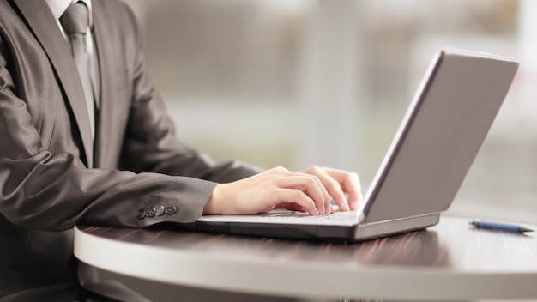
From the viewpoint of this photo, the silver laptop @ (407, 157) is 1.3 m away.
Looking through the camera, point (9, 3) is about 1.7 m away.
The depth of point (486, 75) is 1.4 m.
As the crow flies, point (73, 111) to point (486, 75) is 0.6 m.
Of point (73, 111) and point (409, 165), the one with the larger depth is point (73, 111).
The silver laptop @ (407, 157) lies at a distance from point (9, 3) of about 0.7 m.
